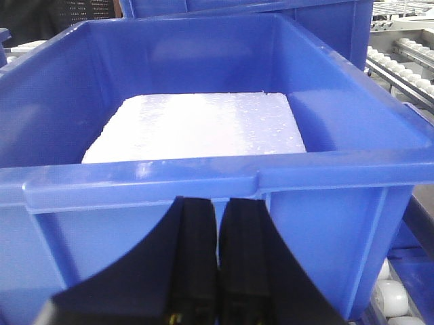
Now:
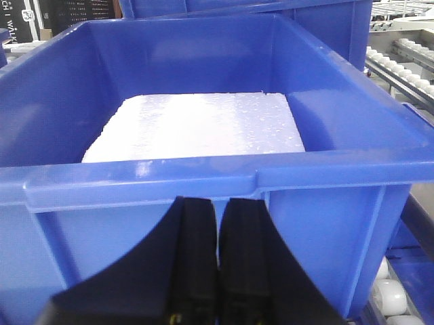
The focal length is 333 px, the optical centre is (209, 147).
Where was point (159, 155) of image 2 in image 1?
[159, 155]
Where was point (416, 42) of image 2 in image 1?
[417, 42]
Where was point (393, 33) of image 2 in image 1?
[394, 33]
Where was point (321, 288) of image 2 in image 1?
[322, 289]
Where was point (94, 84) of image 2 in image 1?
[94, 84]
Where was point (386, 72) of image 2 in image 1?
[387, 71]
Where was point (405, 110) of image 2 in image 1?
[406, 110]
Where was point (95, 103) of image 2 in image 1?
[96, 103]
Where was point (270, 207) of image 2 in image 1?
[272, 208]
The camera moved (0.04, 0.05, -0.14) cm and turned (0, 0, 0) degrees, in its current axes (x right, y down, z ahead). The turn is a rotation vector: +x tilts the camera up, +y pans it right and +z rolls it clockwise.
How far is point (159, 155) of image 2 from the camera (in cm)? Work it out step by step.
Same point in image 1: (159, 155)
Lens distortion: small
With the camera's turn undone = (159, 155) rotated by (0, 0, 0) degrees = (159, 155)
Disparity in x = 159 - 159 = 0 px, too small to triangulate
Estimated depth ~ 36.5 cm
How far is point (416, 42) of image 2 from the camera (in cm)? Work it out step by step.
Same point in image 1: (417, 42)
Lens distortion: small
With the camera's turn undone = (417, 42) rotated by (0, 0, 0) degrees = (417, 42)
Disparity in x = 417 - 416 = 1 px, too small to triangulate
Estimated depth ~ 105.4 cm
